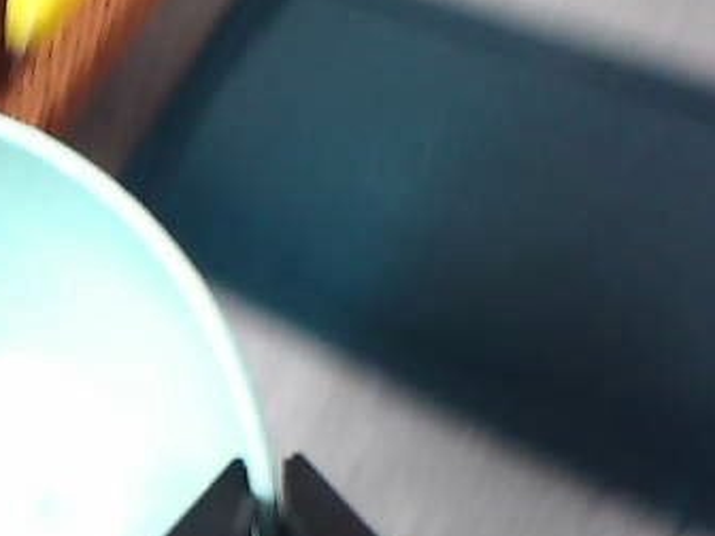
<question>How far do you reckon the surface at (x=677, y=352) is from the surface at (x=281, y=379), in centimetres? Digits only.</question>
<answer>13.6</answer>
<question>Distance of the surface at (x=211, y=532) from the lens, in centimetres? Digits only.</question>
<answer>9.9</answer>
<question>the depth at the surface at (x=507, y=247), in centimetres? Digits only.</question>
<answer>35.7</answer>
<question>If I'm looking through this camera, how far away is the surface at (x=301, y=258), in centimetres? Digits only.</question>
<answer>36.4</answer>
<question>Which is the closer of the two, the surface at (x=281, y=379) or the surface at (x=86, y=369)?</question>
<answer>surface at (x=86, y=369)</answer>
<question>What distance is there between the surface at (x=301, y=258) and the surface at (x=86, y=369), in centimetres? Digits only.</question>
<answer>19.9</answer>
